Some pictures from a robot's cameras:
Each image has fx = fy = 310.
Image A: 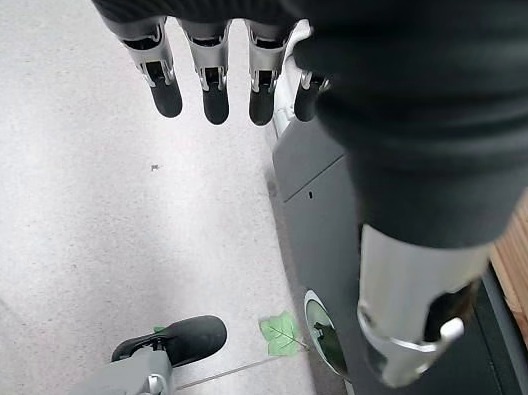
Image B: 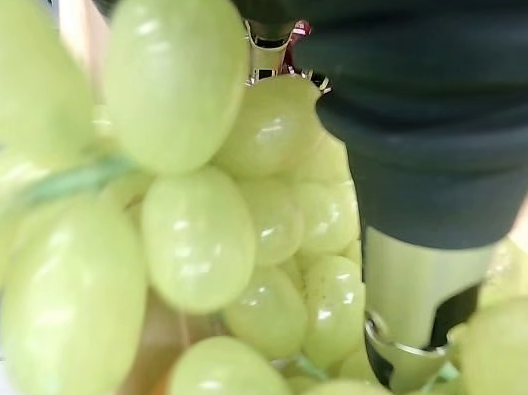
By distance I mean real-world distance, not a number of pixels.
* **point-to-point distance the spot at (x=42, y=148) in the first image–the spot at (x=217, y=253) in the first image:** 39.9 centimeters
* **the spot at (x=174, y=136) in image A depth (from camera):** 68.1 centimeters
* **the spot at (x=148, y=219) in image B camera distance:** 7.9 centimeters
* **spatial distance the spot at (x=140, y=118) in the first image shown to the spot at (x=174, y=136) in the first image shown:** 8.0 centimeters
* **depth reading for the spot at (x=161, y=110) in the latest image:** 6.6 centimeters
